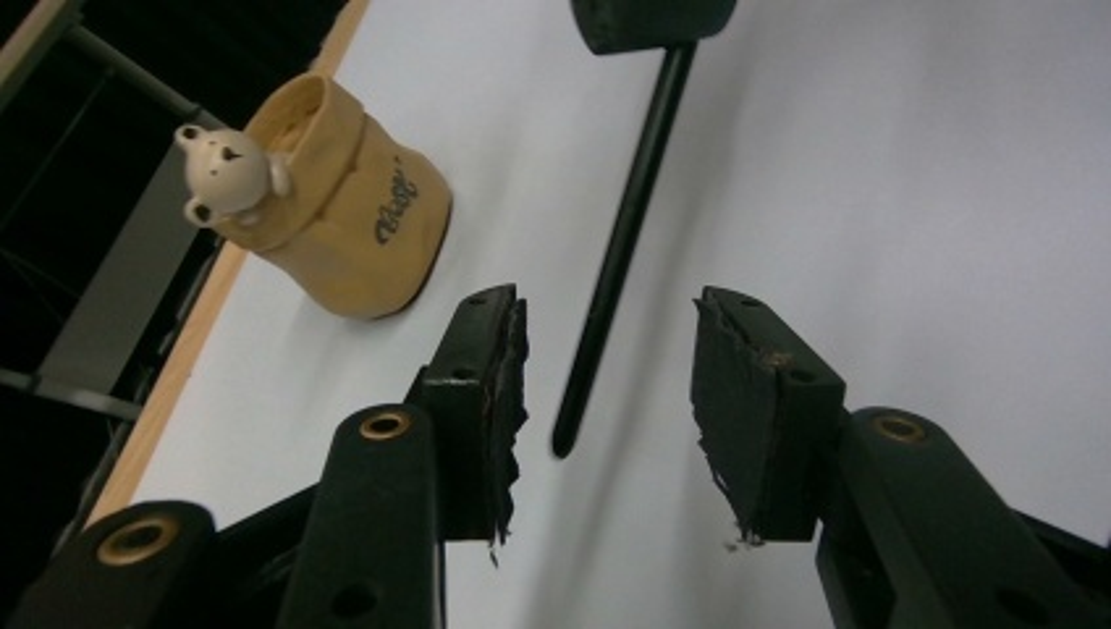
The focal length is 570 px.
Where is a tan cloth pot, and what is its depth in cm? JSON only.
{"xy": [355, 216], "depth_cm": 22.6}
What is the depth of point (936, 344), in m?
0.140
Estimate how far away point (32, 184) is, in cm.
149.1
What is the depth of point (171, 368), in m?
0.414
